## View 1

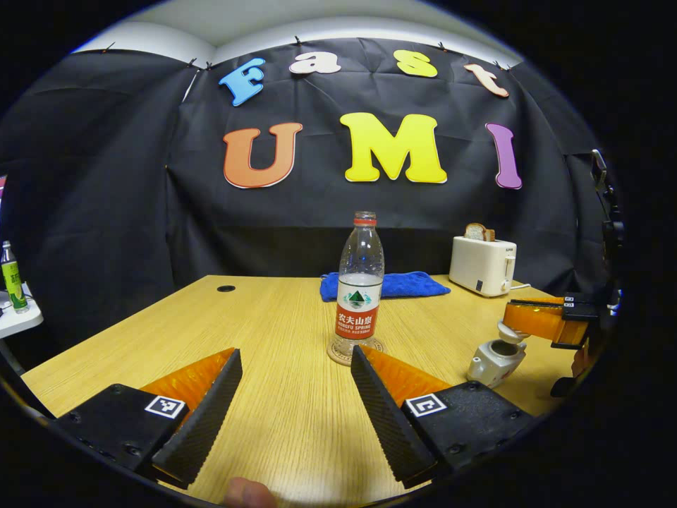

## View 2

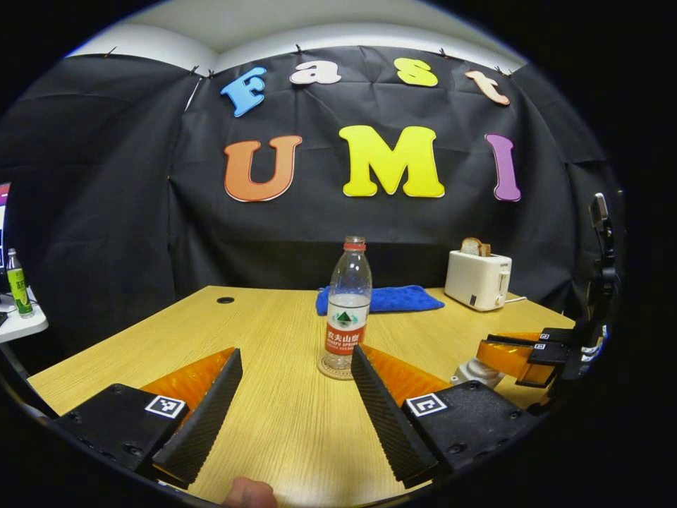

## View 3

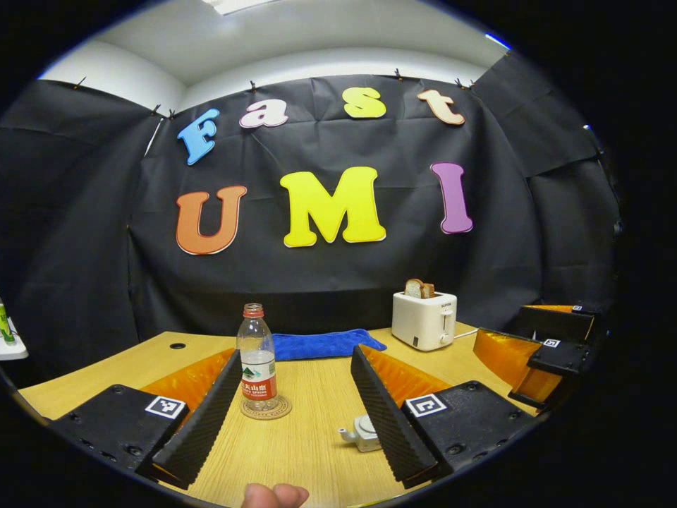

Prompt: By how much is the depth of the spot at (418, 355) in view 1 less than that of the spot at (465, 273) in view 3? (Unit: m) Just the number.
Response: 0.476

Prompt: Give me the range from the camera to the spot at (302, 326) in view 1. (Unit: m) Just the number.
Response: 0.369

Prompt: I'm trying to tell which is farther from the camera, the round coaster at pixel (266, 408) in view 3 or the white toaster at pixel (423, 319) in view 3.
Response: white toaster

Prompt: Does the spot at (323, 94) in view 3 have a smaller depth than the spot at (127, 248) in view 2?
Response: no

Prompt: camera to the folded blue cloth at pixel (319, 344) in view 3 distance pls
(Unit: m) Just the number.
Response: 0.550

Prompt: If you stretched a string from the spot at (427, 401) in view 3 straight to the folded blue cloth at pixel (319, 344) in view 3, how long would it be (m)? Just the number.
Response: 0.530

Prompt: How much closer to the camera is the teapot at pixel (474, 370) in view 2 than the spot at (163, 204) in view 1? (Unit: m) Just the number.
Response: 0.433

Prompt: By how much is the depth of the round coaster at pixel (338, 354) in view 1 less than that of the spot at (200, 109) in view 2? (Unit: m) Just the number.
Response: 0.369

